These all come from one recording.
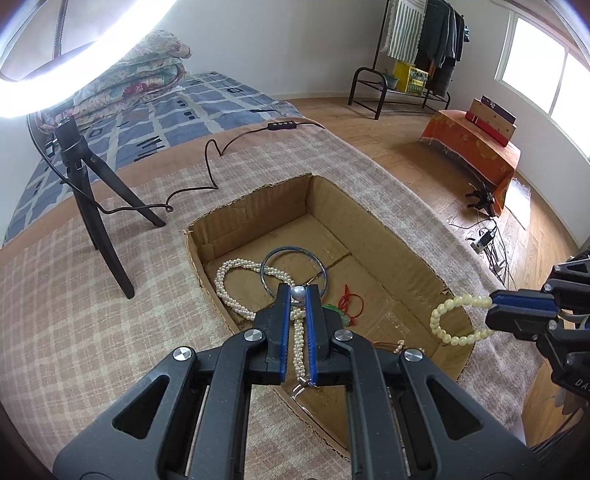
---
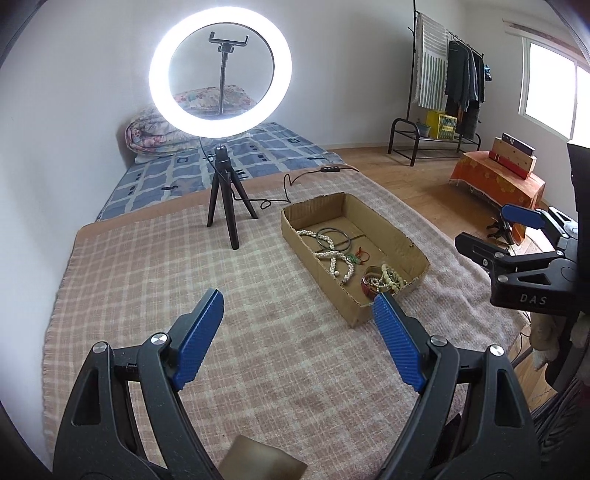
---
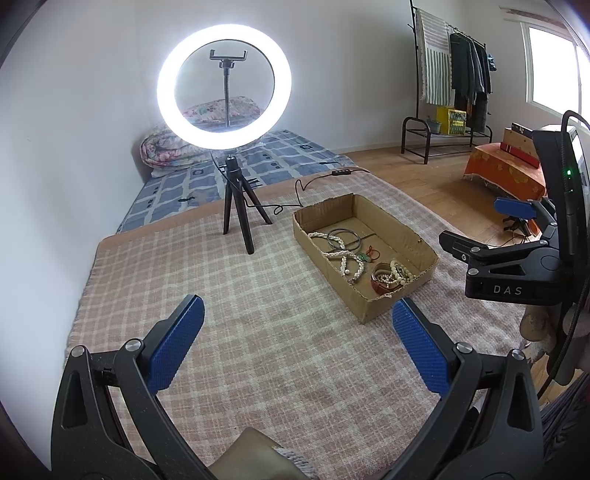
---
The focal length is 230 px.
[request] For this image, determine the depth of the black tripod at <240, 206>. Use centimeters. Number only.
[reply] 46.6
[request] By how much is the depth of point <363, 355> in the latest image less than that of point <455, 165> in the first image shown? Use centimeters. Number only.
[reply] 98.4
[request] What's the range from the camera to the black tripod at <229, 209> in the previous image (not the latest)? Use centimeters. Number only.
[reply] 44.0
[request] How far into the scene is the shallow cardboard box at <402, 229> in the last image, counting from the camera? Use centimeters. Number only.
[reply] 40.7
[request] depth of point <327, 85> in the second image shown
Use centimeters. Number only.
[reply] 160.0
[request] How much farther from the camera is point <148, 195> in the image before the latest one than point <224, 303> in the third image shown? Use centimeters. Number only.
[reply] 30.7
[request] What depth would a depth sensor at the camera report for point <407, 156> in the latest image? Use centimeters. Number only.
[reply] 185.3
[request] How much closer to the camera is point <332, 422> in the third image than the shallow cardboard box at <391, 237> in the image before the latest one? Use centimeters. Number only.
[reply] 20.8
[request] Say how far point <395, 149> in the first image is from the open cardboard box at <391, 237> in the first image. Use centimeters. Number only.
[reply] 125.5
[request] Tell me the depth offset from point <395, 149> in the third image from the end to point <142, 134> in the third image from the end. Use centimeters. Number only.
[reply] -74.5
